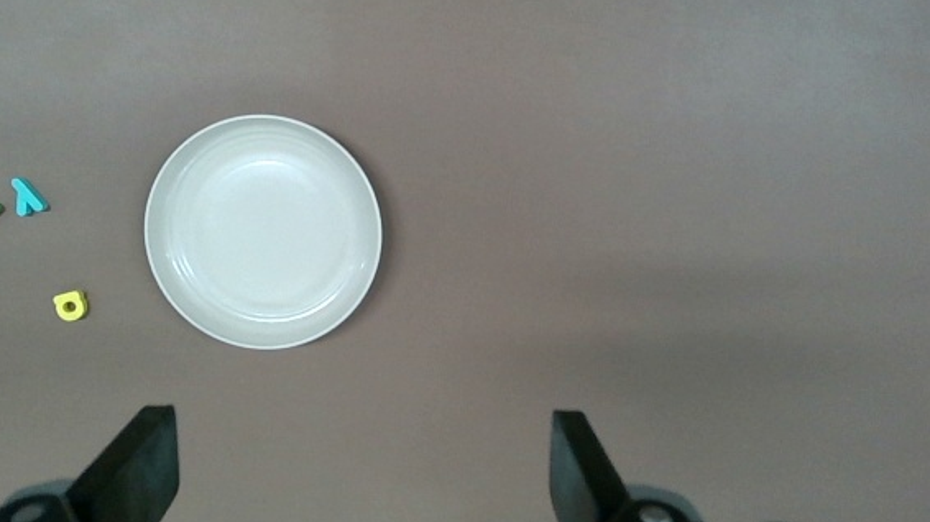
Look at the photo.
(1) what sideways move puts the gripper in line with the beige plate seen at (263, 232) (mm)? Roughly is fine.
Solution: It's 113 millimetres left.
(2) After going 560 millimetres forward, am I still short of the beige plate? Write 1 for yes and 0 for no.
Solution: 0
